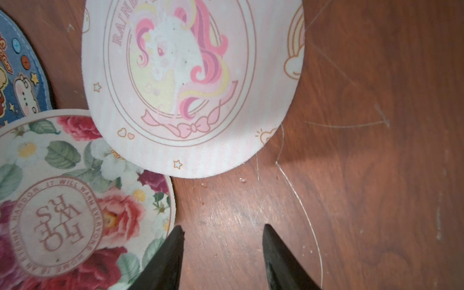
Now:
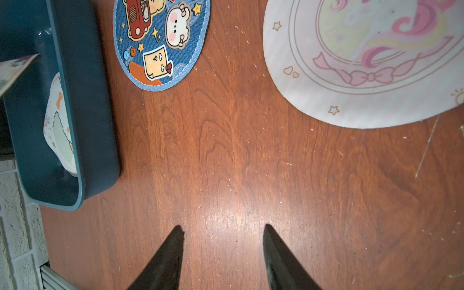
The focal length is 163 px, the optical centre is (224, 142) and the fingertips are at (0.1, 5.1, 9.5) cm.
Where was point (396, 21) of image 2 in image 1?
[191, 70]
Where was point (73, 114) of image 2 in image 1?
out of view
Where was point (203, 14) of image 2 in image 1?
[42, 83]
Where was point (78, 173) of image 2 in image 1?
out of view
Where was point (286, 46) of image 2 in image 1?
[112, 107]
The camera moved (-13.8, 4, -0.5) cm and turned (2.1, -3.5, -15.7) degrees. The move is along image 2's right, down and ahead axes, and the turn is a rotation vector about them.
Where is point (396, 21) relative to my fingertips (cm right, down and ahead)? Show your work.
Same point in image 1: (191, 70)
Lens distortion: small
Corrected for the turn = (191, 70) rotated by (-2.1, 3.5, 15.7) degrees = (221, 73)
Shift in x = 221 - 396 = -175 px
Pixels from centre = 221 - 224 = -3 px
Depth = (focal length * move right - pixels from centre * move ahead) / shift = (163 * (-13.8) - (-3) * (-0.5)) / (-175) = (-2249.4 - 1.5) / (-175) = -2250.9 / (-175) = 12.9 cm
Right of the camera: about 13.7 cm
Down from the camera: about -9.0 cm
Offset = (right, down, depth) - fingertips = (13.7, -9.0, 12.9) - (0.1, 5.1, 9.5) = (13.6, -14.1, 3.4) cm
Would closing now pinch that exact spot? no
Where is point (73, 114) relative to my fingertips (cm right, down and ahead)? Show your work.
Same point in image 1: out of view, so can't triangulate
Estimated depth: about 22.5 cm
Right of the camera: about -21.0 cm
Down from the camera: about -3.6 cm
Offset = (right, down, depth) - fingertips = (-21.0, -3.6, 22.5) - (0.1, 5.1, 9.5) = (-21.1, -8.7, 13.0) cm
Would closing now pinch that exact spot? no
